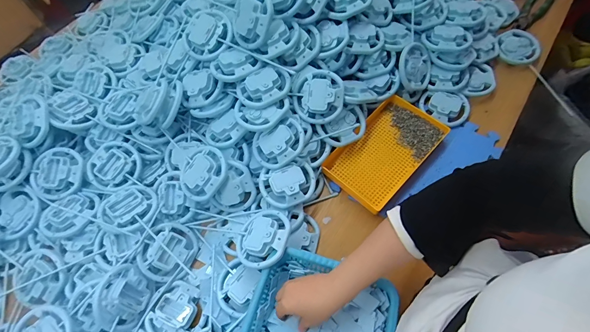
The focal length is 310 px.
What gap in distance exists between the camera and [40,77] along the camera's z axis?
761 mm

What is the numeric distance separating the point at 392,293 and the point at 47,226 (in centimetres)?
62.8

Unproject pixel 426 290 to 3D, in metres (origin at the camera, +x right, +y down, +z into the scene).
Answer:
(0.178, 0.168, 0.414)

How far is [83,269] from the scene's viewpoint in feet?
1.824

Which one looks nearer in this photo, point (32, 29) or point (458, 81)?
point (458, 81)

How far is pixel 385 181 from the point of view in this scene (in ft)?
2.049

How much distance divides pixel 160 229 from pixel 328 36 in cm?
50.1

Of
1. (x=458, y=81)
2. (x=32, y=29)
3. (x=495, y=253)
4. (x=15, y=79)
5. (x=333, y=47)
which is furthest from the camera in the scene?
(x=32, y=29)

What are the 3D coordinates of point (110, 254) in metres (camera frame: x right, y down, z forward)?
(-0.329, 0.159, 0.547)

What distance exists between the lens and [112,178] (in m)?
0.625

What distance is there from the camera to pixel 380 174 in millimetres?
633

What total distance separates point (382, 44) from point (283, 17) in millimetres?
214

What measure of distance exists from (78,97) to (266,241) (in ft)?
1.698

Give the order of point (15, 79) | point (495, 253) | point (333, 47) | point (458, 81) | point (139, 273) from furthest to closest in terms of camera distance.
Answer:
point (15, 79), point (458, 81), point (333, 47), point (139, 273), point (495, 253)

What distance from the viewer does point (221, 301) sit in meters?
0.536

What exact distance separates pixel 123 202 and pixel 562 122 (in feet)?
3.765

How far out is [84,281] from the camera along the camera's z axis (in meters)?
0.549

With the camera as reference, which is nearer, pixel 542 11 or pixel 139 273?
pixel 139 273

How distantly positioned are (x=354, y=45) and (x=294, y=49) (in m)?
0.125

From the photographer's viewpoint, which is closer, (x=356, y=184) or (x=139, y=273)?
(x=139, y=273)

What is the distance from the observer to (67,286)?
54.9 cm

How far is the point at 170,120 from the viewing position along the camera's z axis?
2.066 feet

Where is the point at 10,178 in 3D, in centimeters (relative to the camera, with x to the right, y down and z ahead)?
(-55.6, 2.4, 60.1)
